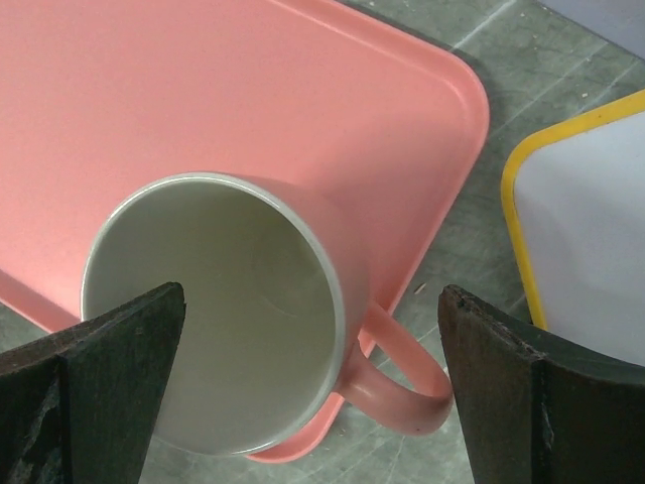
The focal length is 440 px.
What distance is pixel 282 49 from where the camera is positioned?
0.735ft

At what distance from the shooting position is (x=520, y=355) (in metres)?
0.085

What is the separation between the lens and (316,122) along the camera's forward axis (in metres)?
0.222

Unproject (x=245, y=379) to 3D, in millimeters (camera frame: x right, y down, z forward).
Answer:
(-28, 51, 161)

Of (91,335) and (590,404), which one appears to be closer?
(590,404)

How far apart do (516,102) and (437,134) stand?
1.60 inches

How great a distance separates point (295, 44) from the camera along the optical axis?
22.3cm

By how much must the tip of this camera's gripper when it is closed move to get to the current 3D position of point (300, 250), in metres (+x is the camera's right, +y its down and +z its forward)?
(-0.007, -0.014, 0.066)

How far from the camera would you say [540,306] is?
7.10 inches

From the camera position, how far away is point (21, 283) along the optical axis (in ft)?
0.831

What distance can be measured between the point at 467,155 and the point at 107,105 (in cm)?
19.5

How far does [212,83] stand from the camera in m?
0.231

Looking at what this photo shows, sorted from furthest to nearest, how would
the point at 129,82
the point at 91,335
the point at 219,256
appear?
the point at 129,82 → the point at 219,256 → the point at 91,335

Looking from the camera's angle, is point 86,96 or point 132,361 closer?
point 132,361

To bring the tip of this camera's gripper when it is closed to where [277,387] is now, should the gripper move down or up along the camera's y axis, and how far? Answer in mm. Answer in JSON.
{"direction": "down", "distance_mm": 34}

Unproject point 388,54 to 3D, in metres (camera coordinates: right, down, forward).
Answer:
(0.033, -0.092, 0.214)

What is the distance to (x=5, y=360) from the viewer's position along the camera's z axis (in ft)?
0.281

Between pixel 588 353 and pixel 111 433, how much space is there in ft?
0.348

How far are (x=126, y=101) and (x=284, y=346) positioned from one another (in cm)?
16.1

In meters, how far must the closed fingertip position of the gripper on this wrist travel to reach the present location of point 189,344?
0.051

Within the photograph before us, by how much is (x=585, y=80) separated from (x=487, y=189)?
67 millimetres

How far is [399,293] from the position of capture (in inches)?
8.09

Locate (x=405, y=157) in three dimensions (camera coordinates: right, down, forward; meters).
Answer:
(0.041, -0.041, 0.214)

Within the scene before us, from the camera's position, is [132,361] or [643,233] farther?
[643,233]

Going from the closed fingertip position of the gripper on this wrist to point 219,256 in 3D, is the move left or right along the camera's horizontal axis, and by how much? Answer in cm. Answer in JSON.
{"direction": "left", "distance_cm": 4.0}

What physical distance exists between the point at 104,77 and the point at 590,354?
0.856ft

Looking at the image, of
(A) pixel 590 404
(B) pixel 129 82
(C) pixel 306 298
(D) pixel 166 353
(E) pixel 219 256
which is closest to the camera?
(A) pixel 590 404
